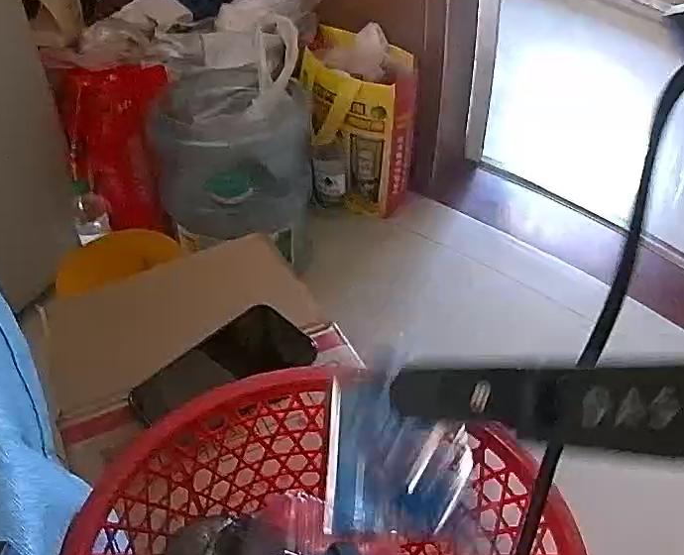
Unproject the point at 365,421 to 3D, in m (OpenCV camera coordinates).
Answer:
(0.009, 0.048, 0.203)

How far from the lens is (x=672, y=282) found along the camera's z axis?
4.210 ft

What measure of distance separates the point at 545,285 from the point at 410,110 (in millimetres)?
430

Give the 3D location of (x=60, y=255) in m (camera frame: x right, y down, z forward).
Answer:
(-0.519, -0.054, 1.057)

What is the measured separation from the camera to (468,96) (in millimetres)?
1339

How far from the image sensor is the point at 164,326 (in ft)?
1.64

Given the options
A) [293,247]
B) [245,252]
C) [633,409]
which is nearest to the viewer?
[633,409]

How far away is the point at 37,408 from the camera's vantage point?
11.67 inches

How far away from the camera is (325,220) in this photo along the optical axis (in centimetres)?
128.6

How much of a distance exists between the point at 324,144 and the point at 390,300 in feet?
1.06

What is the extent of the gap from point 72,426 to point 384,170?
906mm

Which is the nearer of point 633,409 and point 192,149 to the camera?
point 633,409

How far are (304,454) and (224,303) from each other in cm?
21.9

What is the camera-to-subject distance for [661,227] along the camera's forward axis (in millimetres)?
1436

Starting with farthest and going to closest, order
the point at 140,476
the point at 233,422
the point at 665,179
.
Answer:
the point at 665,179 → the point at 233,422 → the point at 140,476

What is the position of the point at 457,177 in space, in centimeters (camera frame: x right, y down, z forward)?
(28.6, -24.3, 145.1)

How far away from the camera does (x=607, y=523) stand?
32.30 inches

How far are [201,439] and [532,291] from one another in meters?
1.00

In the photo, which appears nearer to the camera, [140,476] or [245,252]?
[140,476]

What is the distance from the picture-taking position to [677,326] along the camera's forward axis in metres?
1.16

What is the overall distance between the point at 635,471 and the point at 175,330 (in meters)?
0.79

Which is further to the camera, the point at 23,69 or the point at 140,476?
the point at 23,69

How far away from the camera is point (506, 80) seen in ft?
6.39
